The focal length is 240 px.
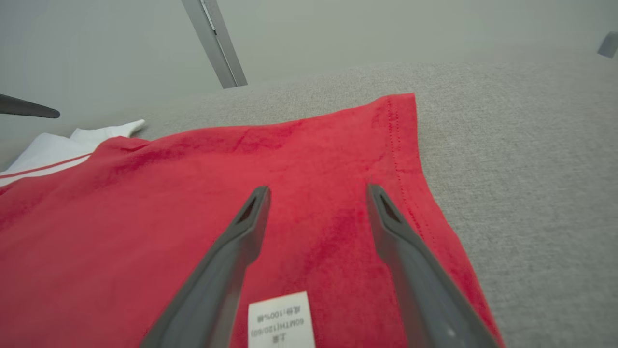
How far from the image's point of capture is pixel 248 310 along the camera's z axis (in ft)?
0.34

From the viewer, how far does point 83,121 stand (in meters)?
0.35

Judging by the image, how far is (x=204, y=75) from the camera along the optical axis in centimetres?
64.4

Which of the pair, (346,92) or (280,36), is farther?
(280,36)

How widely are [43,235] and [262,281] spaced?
184mm

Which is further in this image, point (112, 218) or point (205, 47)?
point (205, 47)

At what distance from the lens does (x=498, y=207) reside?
12.5 cm

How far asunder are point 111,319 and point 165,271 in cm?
3.3

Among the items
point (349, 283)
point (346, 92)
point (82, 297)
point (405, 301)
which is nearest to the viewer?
point (405, 301)

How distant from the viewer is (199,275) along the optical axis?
64 mm

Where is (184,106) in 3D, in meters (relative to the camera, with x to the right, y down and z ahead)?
(-0.159, -0.086, 0.303)

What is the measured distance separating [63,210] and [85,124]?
0.761 feet

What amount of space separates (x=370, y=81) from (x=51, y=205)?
31.1 cm

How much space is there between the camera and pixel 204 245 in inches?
5.27

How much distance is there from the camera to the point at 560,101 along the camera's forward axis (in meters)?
0.18

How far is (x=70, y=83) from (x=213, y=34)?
477 millimetres

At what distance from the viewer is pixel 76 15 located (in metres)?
0.54

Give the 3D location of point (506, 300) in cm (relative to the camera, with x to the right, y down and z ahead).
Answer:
(8.3, 5.3, 9.6)

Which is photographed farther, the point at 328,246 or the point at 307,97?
the point at 307,97

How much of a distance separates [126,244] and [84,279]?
28mm

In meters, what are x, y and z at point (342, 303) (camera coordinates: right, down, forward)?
(0.014, 0.055, 0.100)

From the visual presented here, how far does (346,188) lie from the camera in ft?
0.45

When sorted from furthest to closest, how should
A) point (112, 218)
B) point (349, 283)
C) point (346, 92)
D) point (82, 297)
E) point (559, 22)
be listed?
point (559, 22), point (346, 92), point (112, 218), point (82, 297), point (349, 283)
